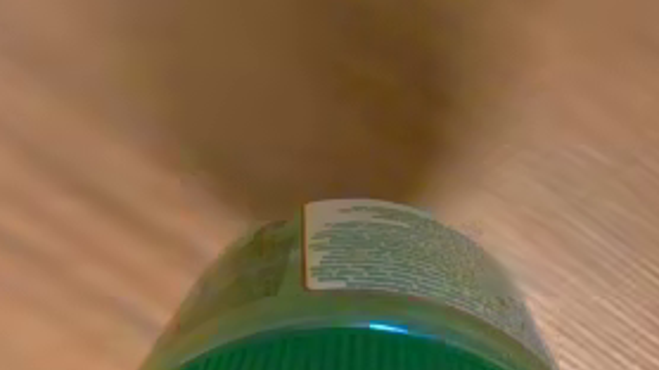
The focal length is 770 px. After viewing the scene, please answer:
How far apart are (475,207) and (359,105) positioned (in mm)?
36

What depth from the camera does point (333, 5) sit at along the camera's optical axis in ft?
0.542

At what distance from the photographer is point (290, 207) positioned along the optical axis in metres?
0.179

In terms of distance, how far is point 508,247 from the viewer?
180mm

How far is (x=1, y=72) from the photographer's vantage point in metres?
0.171

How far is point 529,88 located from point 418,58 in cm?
2.5

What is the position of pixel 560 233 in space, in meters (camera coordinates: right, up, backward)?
(0.054, -0.012, -0.179)

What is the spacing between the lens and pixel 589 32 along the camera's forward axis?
16.6 cm

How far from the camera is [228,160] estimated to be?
6.91 inches

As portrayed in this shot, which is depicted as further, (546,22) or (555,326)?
(555,326)

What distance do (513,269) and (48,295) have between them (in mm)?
113

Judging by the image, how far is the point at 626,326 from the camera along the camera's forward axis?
186 millimetres

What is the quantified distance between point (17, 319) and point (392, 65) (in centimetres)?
11.0

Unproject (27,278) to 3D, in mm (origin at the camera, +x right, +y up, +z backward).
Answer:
(-74, -23, -185)

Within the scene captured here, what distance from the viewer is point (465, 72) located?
16.9cm

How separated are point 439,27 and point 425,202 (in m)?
0.039

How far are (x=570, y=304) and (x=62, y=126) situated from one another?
0.126m

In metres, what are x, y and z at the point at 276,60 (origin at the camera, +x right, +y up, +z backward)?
(-0.011, 0.026, -0.169)

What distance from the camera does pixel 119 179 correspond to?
0.177 metres
